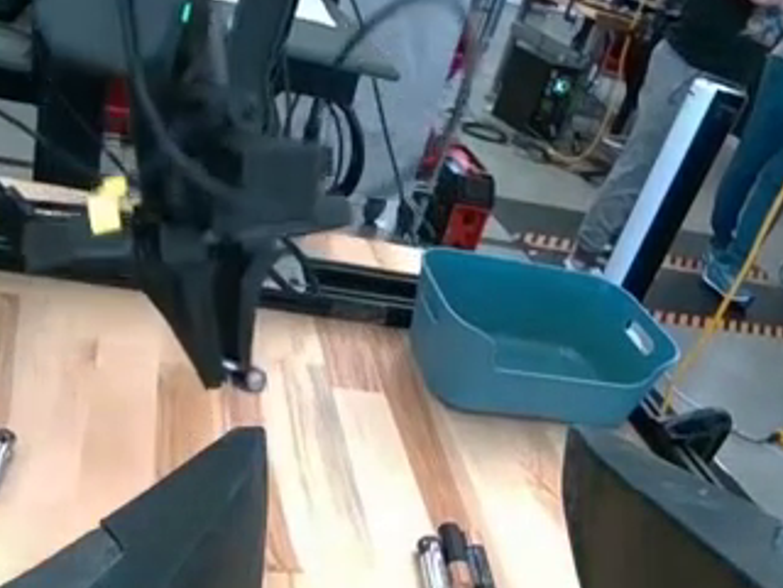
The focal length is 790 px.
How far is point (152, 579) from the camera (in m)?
0.065
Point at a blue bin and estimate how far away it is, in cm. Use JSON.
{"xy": [539, 346], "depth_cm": 74.3}
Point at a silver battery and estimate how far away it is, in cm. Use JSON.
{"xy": [1, 442], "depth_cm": 45.2}
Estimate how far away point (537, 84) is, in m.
4.825
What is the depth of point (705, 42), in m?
2.605
